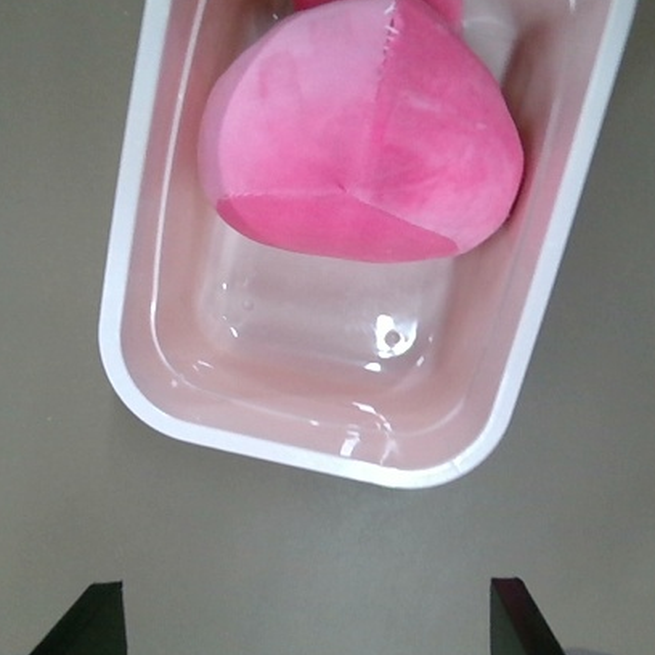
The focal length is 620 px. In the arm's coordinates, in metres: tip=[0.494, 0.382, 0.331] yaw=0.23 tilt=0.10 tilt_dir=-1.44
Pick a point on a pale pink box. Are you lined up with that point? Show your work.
Pale pink box: at (365, 371)
Spot straight below the gripper: (334, 355)
Offset right in the picture: about 0.023 m
Offset up in the picture: about -0.013 m
Picture right, in the arm's axes = (cos(yaw), sin(yaw)) = (cos(0.23), sin(0.23)) = (0.974, 0.228)
Picture up, in the arm's axes = (-sin(yaw), cos(yaw)) = (-0.228, 0.974)
Move = offset right * picture right + offset up * picture up = 0.023 * (0.974, 0.228) + (-0.013) * (-0.228, 0.974) = (0.025, -0.007) m
Goal = tip + move = (0.494, 0.382) + (0.025, -0.007) = (0.519, 0.375) m
Distance to move = sqrt(0.025^2 + (-0.007)^2) = 0.026 m
Lined up (within 0.02 m)? 0.026 >= 0.02, so no
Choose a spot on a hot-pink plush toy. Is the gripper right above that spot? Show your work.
Hot-pink plush toy: at (357, 138)
Spot straight below the gripper: (334, 355)
Offset right in the picture: about 0.016 m
Offset up in the picture: about 0.139 m
Picture right, in the arm's axes = (cos(yaw), sin(yaw)) = (cos(0.23), sin(0.23)) = (0.974, 0.228)
Picture up, in the arm's axes = (-sin(yaw), cos(yaw)) = (-0.228, 0.974)
Move = offset right * picture right + offset up * picture up = 0.016 * (0.974, 0.228) + 0.139 * (-0.228, 0.974) = (-0.016, 0.139) m
Goal = tip + move = (0.494, 0.382) + (-0.016, 0.139) = (0.478, 0.521) m
Distance to move = sqrt((-0.016)^2 + 0.139^2) = 0.140 m
Lined up (within 0.02 m)? 0.140 >= 0.02, so no
